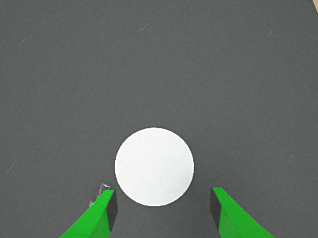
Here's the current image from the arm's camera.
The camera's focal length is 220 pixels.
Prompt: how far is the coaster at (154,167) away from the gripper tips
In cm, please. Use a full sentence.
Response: From the end effector fingertips to the coaster at (154,167) it is 16.6 centimeters.

